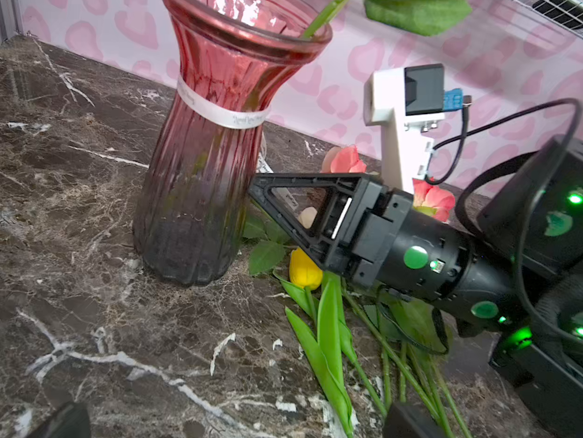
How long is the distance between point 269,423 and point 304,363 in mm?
63

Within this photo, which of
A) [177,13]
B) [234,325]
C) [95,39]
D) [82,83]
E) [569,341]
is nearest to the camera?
[177,13]

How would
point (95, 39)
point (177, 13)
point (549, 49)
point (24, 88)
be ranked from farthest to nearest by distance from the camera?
point (549, 49)
point (95, 39)
point (24, 88)
point (177, 13)

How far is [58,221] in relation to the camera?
0.880 feet

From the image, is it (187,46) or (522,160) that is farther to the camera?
(522,160)

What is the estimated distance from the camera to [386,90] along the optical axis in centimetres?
23.0

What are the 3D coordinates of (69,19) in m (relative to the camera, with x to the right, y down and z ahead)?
(-0.336, -0.283, 0.442)

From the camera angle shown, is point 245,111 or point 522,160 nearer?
point 245,111

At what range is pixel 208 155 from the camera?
212 mm

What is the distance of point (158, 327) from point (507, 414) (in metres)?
0.366

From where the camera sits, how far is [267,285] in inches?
13.01

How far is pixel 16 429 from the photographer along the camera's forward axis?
6.59 inches

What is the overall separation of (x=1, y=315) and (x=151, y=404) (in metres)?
0.131

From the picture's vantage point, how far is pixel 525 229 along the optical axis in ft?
0.643

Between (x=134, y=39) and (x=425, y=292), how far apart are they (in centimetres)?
51.6

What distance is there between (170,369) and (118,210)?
16.6 centimetres

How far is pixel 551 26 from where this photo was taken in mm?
547

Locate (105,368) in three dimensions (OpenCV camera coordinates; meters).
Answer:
(-0.141, 0.106, 0.213)

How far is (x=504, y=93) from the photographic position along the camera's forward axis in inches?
23.90

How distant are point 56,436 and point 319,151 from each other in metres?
0.521

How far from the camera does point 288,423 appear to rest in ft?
0.822

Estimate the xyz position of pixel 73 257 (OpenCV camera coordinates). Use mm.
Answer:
(-196, 32, 254)

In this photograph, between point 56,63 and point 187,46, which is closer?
point 187,46
